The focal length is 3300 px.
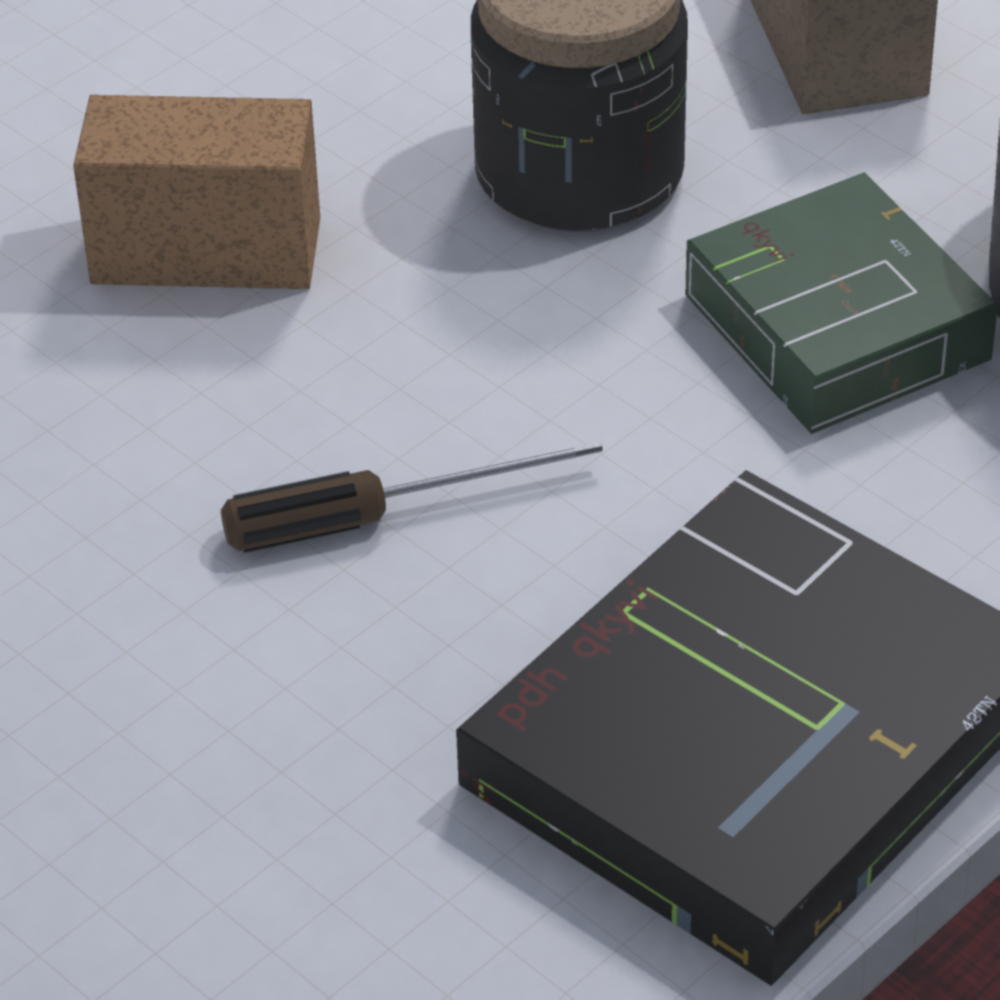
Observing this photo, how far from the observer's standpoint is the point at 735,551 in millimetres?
1112

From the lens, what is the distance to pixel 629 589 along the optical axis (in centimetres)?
110.0

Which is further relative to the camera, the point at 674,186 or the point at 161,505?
the point at 674,186

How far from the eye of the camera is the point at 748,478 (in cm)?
113.6

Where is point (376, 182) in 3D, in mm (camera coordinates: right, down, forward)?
(-49, -125, 1299)

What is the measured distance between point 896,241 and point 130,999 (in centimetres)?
41.4

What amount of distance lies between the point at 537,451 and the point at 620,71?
148mm

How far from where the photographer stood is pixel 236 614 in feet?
3.727

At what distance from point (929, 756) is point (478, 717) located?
0.474 feet

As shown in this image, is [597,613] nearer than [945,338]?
Yes

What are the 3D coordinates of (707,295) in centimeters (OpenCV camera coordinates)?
(7.7, -7.6, 122.9)

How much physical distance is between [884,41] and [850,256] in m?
0.128

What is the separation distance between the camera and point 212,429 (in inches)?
47.29

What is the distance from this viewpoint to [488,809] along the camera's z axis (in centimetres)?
107.2

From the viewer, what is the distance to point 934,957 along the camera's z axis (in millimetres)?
2181

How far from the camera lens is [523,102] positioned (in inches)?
48.46

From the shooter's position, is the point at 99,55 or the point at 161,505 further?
the point at 99,55
